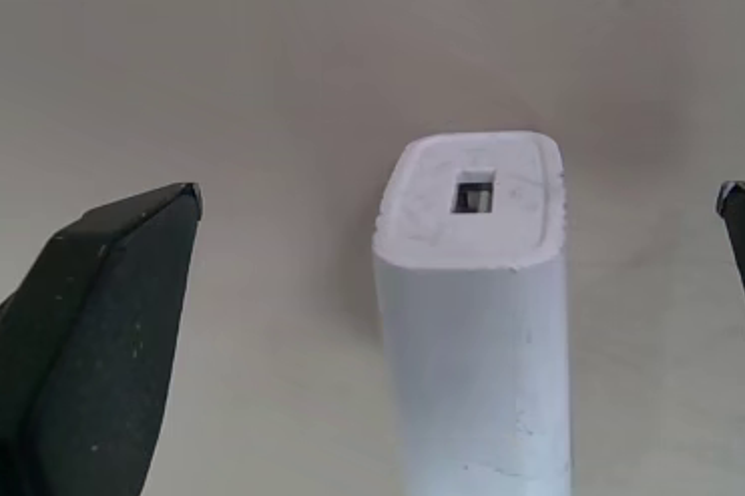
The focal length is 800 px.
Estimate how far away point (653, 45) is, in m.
0.11
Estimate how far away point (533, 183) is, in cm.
10.8
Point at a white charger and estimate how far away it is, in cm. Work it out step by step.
Location: (470, 229)
Edges: (388, 349), (567, 345)
Span in the image = √((567 − 388)² + (349 − 345)²) = 179 px
True span ≈ 2.3 cm
Depth = focal length × true span / span in the image = 800 × 2.3 / 179 = 10.3 cm
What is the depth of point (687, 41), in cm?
11.2
